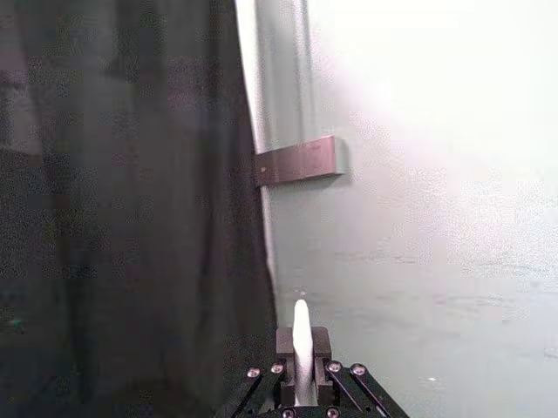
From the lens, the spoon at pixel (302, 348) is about 13.9 cm away.
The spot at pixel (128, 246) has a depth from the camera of 78.3 cm.
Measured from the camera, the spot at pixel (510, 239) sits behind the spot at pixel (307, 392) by 43.2 cm.
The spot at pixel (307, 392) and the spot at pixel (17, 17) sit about 86.7 cm from each other.
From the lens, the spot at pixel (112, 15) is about 75.3 cm away.
